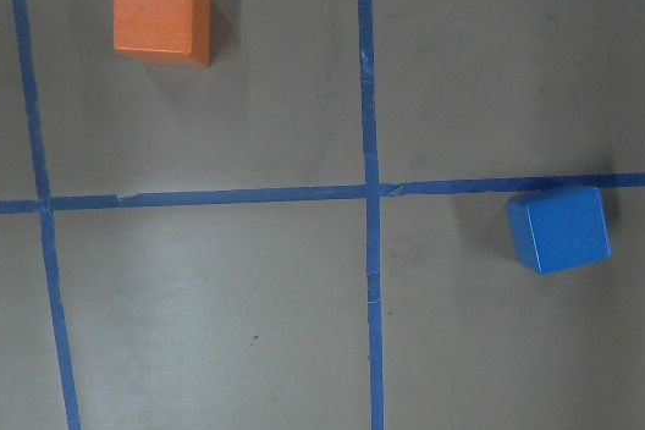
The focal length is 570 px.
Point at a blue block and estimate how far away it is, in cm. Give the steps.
Position in the image: (560, 229)
Edges: (513, 239), (603, 219)
Size in the image = √((603 − 513)² + (239 − 219)²) = 92 px
True size ≈ 6.2 cm
Distance = focal length × true size / size in the image = 570 × 6.2 / 92 = 38.4 cm
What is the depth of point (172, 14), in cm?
35.0
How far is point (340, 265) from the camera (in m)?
0.43
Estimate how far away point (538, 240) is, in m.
0.37
